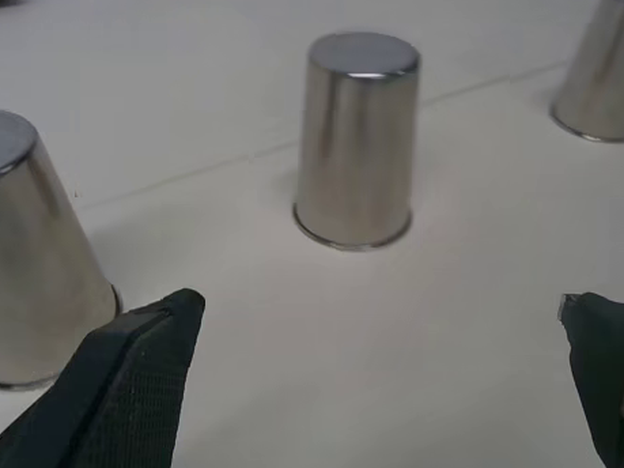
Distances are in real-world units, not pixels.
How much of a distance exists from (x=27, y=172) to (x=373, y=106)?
4.74 inches

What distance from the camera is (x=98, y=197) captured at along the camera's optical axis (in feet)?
0.873

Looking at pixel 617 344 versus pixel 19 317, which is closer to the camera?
pixel 617 344

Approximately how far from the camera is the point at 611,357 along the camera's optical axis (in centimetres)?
7.8

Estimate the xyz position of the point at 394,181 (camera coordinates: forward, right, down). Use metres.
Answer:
(0.231, 0.036, -0.022)

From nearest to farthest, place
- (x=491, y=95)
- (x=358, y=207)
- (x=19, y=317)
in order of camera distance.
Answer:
(x=19, y=317), (x=358, y=207), (x=491, y=95)

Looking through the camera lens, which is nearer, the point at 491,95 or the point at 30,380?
the point at 30,380

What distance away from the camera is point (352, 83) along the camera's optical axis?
0.666ft

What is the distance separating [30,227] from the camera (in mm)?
160

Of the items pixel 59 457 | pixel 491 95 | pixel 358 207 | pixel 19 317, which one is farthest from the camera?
pixel 491 95

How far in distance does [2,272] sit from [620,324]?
16.1 cm

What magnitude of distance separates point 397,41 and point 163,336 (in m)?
0.180

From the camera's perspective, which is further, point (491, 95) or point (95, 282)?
point (491, 95)

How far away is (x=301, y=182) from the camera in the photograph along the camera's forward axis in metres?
0.246

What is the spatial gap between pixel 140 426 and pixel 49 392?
0.013m

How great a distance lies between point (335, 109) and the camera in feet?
0.691

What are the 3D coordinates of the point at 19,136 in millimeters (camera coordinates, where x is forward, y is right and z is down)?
(159, -84, -28)

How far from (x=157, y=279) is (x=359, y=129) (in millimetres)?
104

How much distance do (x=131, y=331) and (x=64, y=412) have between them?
0.017 m

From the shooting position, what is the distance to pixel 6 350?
17.8cm

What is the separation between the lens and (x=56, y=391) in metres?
0.066

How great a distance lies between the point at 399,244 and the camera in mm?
246

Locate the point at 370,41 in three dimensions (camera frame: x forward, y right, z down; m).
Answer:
(0.223, 0.024, -0.079)
